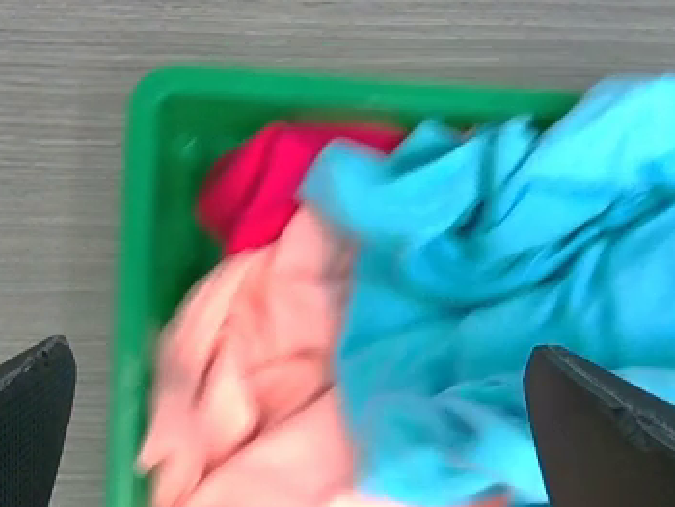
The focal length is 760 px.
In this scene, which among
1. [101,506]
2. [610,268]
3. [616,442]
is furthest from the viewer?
[101,506]

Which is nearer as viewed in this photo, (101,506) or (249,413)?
(249,413)

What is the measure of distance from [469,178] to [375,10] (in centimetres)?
12.0

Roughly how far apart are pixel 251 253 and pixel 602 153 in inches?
5.27

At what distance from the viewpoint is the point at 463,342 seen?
275mm

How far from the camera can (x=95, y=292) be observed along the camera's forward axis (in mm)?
333

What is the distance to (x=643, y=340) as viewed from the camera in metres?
0.259

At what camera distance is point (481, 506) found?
271 mm

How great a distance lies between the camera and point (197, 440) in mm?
278

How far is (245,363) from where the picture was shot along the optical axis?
28.6 centimetres

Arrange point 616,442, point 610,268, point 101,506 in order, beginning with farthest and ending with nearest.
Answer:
1. point 101,506
2. point 610,268
3. point 616,442

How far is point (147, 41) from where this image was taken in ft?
1.131

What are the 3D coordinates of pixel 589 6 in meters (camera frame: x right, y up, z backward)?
(0.121, 0.118, -0.366)

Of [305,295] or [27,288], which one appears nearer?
[305,295]

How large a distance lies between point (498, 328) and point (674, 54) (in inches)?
7.38

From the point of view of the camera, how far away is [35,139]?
336 mm

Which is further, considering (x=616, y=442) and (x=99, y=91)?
(x=99, y=91)

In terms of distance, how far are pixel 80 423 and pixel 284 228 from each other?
0.129 metres

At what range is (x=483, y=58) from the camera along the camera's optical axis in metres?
0.359

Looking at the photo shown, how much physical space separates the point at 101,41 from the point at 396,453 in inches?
8.85

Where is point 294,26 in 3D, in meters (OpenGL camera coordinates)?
(-0.020, 0.105, -0.352)

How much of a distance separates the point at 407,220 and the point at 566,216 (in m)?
0.057

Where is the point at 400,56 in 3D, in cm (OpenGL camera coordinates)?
(2.9, 9.2, -35.5)
